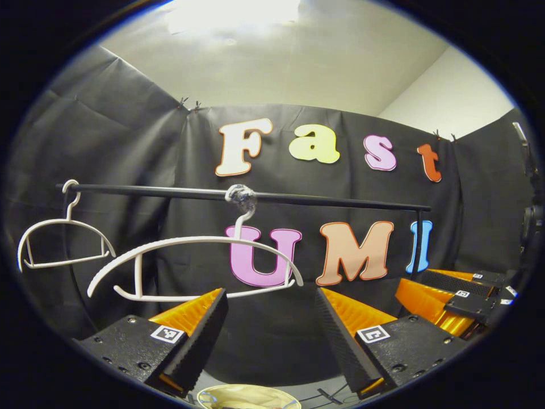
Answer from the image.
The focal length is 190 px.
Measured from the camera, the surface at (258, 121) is 84.3 cm away.
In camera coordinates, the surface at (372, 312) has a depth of 8.2 cm.
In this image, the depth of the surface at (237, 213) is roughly 70.8 cm.
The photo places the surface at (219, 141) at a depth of 83.8 cm.
